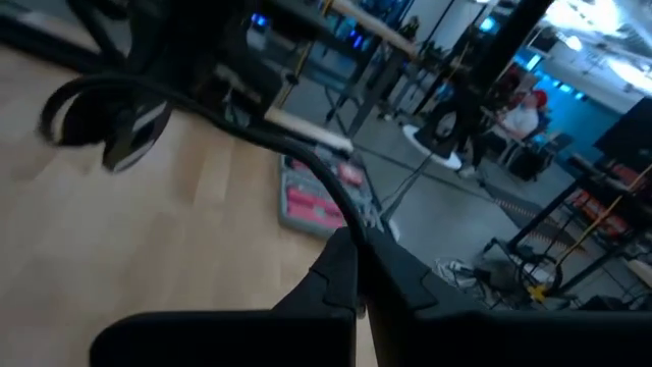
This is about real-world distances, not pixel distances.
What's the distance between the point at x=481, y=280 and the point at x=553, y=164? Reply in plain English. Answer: Around 335.3 centimeters, point to point.
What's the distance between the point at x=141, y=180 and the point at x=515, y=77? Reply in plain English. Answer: Around 558.8 centimeters, point to point.
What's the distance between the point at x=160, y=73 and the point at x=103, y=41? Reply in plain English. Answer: Around 39.7 centimeters, point to point.
